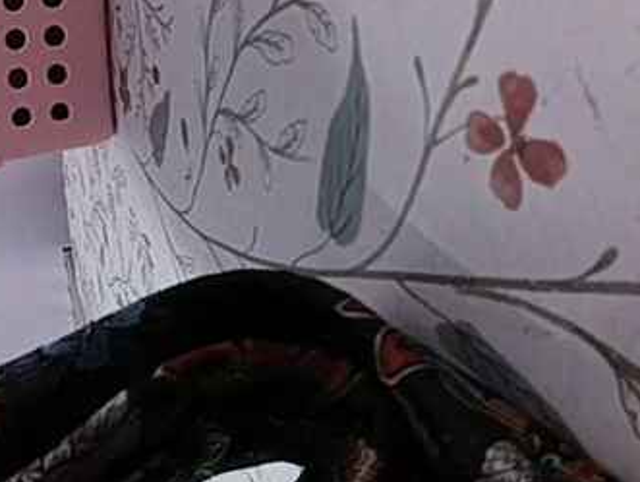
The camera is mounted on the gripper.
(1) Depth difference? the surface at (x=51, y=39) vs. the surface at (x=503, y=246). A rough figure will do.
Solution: 16 cm
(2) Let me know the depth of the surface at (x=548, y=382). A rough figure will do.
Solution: 7 cm
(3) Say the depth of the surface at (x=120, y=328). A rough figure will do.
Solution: 9 cm
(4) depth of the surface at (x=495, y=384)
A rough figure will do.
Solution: 8 cm
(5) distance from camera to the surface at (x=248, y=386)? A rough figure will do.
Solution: 8 cm
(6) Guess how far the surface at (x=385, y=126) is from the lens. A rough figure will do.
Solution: 9 cm
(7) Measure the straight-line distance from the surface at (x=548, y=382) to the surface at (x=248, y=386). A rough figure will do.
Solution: 4 cm
